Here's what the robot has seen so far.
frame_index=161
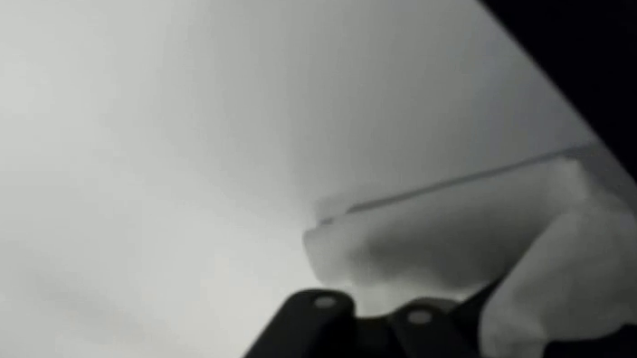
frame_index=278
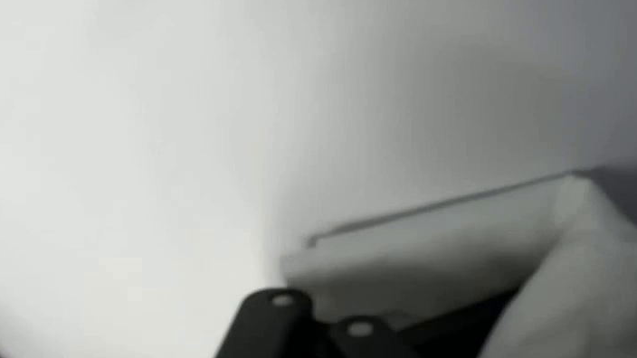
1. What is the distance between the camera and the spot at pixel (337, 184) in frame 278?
14.2 centimeters.
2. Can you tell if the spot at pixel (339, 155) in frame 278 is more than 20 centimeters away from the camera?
No.
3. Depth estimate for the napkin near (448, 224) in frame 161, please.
14.9 centimeters.
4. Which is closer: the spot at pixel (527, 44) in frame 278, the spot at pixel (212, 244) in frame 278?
The spot at pixel (527, 44) in frame 278.
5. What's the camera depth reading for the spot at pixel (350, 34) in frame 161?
14.5 centimeters.
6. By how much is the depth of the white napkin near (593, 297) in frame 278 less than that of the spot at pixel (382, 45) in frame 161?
2.3 centimeters.
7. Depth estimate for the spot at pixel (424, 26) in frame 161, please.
14.1 centimeters.
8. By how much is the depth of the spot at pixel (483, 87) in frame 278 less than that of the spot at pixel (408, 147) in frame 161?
2.1 centimeters.
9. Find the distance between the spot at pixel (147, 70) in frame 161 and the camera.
15.5 centimeters.
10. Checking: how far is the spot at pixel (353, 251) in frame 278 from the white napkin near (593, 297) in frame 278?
5.0 centimeters.
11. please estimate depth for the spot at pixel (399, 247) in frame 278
14.0 centimeters.
